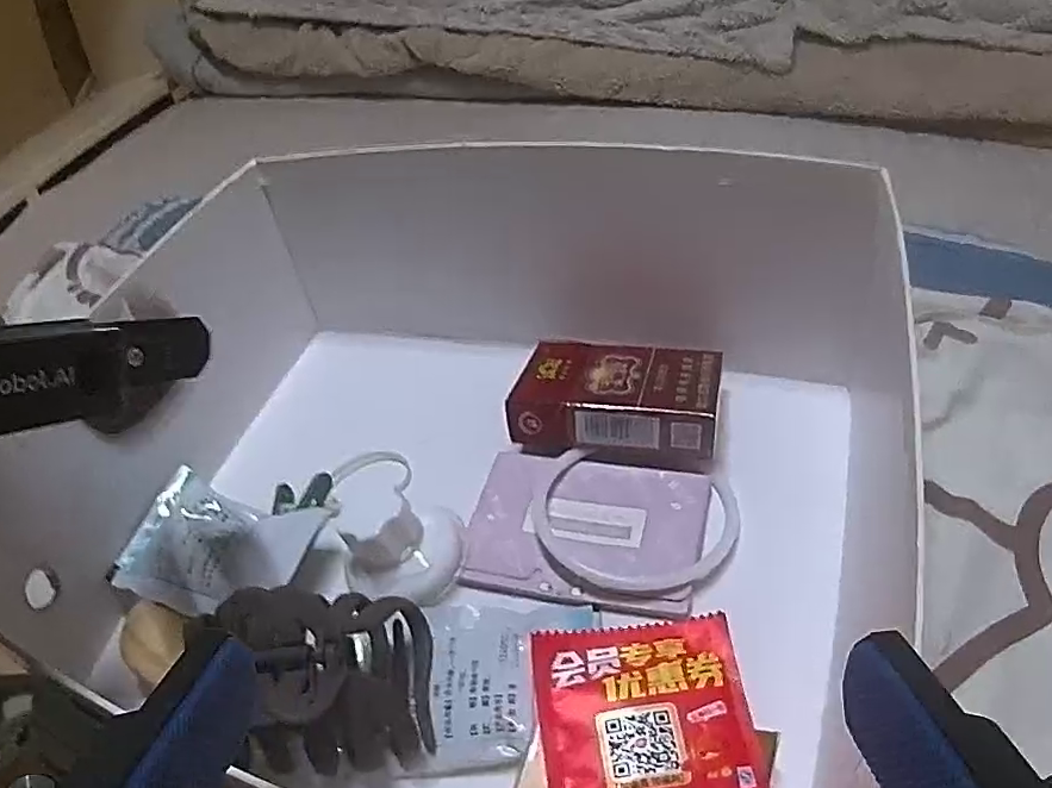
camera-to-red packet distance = 198mm.
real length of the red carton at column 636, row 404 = 88mm.
